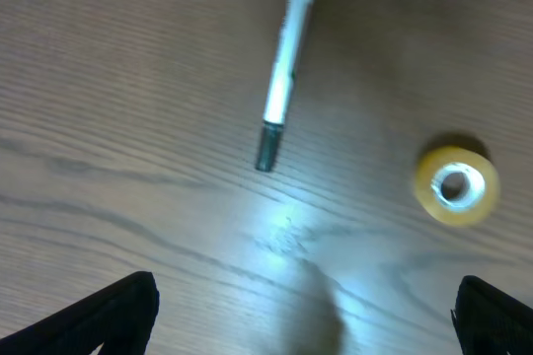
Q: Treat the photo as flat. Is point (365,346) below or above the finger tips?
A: Below.
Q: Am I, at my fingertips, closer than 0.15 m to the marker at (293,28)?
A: Nope.
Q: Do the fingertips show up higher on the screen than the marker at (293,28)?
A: Nope.
